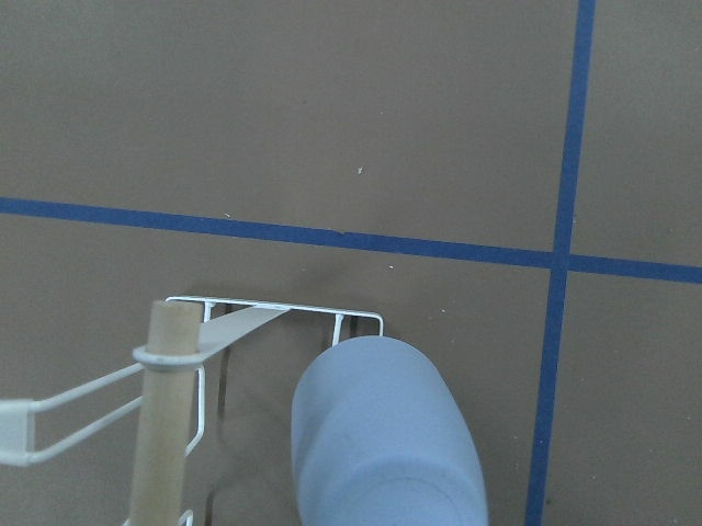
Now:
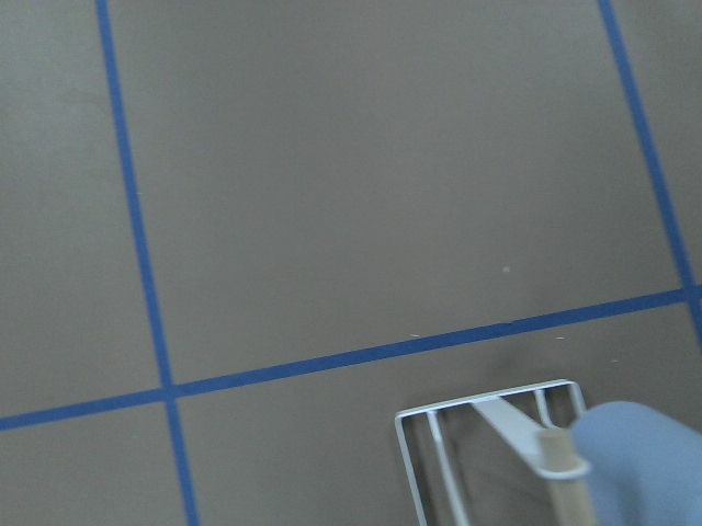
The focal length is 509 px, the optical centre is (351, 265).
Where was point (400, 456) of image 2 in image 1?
hidden
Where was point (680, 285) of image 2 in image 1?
[551, 248]
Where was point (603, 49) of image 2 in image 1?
out of view
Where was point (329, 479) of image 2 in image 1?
[76, 347]
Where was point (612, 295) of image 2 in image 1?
[468, 235]
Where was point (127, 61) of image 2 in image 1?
out of view
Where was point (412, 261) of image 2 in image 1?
[250, 124]
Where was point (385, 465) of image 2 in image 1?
hidden
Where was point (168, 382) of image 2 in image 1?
out of view
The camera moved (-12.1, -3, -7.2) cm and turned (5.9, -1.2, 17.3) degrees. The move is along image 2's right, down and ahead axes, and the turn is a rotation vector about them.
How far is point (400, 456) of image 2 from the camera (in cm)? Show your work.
Match in image 1: hidden, so can't triangulate
Estimated depth ≈ 38.0 cm
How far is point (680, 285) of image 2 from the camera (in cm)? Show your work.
Match in image 1: (551, 248)
Lens distortion: small
Corrected for the turn = (551, 248) rotated by (-5.9, 1.2, -17.3) degrees = (556, 239)
Shift in x = 556 - 680 = -124 px
Pixels from centre = 556 - 351 = 205 px
Depth = (focal length * move right - pixels from centre * move ahead) / shift = (509 * (-12.1) - 205 * (-7.2)) / (-124) = (-6158.9 - (-1476)) / (-124) = -4682.9 / (-124) = 37.8 cm
